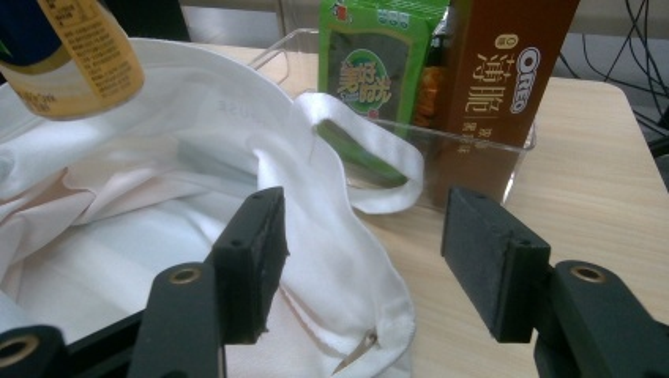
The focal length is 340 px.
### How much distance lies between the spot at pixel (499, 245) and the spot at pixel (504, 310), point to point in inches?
0.6 inches

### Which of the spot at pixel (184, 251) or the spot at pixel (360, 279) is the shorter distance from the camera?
the spot at pixel (360, 279)

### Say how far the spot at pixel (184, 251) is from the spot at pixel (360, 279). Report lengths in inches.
6.5 inches

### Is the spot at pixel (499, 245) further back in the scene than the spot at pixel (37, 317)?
no

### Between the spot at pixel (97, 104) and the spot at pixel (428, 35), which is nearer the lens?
the spot at pixel (97, 104)

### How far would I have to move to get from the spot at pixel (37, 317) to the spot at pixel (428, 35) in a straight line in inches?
12.8 inches

